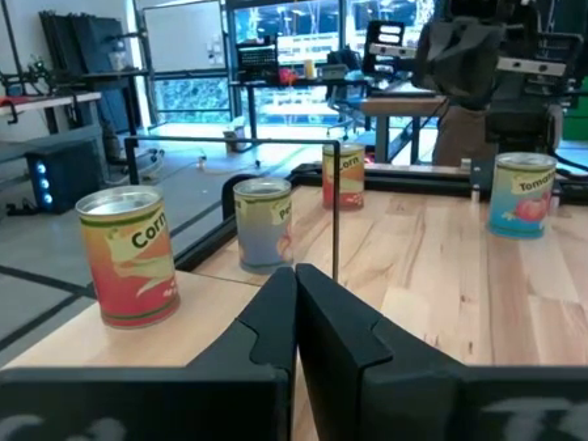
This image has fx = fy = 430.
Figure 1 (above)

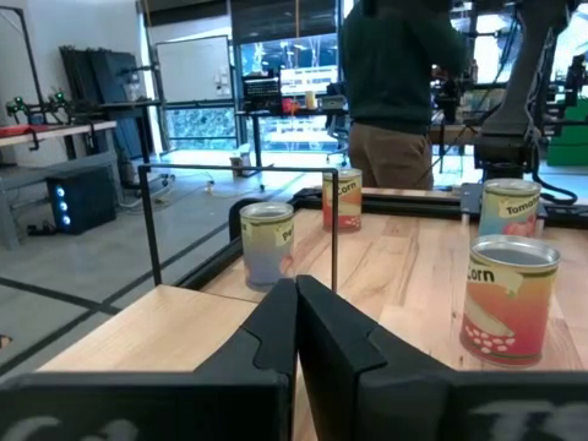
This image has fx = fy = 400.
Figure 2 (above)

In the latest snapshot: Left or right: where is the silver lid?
right
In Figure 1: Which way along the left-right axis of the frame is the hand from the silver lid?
right
